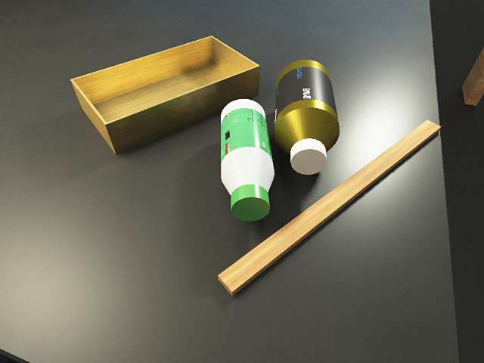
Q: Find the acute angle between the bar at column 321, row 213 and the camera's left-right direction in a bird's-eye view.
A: 40 deg
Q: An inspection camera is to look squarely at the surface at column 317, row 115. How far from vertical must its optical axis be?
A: 36 deg
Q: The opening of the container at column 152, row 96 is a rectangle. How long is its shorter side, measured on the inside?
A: 10 cm
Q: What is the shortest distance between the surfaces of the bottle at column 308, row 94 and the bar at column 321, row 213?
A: 2 cm
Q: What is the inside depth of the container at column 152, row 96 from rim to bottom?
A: 4 cm
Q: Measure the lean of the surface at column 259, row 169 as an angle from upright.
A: 56 deg
